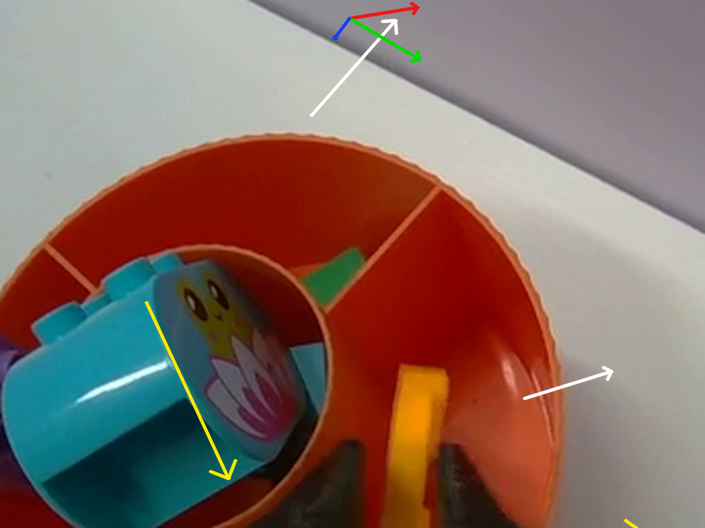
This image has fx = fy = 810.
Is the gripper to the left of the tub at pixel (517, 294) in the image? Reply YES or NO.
YES
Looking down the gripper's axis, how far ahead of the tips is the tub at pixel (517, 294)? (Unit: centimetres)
5.5
